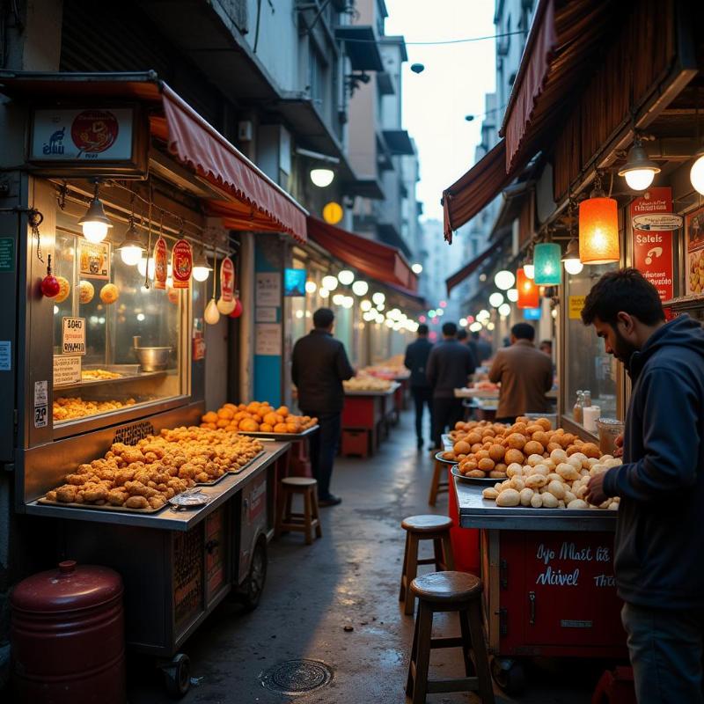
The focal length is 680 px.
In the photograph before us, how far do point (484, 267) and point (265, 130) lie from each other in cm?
1809

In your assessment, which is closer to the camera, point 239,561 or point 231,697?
point 231,697

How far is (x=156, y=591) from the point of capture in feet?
13.9

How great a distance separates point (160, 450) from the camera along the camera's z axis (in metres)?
5.49

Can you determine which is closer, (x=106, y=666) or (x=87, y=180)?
(x=106, y=666)

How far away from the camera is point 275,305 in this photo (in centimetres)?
991

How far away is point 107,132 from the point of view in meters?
4.28

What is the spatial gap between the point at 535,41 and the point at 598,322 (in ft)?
5.14

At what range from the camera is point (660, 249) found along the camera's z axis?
16.0 ft

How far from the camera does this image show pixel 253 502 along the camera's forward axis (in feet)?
19.2

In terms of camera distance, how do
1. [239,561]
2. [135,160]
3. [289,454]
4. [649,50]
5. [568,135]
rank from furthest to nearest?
[289,454] > [568,135] > [239,561] > [135,160] > [649,50]

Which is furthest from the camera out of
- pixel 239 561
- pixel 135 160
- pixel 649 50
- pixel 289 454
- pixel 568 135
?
pixel 289 454

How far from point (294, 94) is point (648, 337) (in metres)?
8.06

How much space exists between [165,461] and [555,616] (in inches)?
118

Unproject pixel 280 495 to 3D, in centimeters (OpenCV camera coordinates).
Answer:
(-80, 159, 761)

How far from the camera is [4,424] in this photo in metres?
4.27

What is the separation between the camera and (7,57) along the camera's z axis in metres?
4.34

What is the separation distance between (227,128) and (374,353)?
2145cm

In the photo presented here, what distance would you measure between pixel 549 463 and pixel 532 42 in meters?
2.71

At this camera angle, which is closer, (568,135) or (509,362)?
(568,135)

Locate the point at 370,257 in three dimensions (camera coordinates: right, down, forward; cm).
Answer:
(29, -146, 1050)

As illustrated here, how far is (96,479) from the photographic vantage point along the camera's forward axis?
4.61 meters

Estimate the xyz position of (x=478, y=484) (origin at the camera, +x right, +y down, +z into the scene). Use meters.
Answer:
(0.92, 0.96, 4.95)
